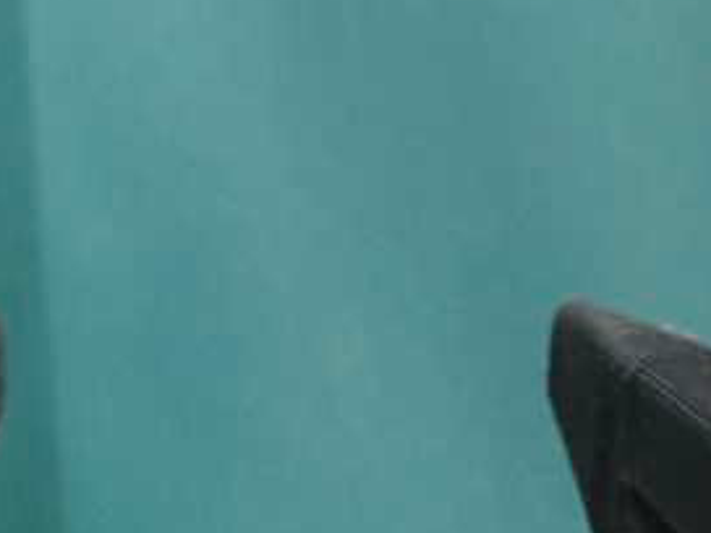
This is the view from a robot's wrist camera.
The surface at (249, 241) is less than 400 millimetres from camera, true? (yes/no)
yes
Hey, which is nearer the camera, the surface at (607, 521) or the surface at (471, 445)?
the surface at (607, 521)
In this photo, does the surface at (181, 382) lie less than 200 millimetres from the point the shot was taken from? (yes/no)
no
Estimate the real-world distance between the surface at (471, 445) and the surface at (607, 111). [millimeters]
58 millimetres
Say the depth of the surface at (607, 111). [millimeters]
272 millimetres
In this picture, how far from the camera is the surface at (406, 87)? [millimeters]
275 millimetres
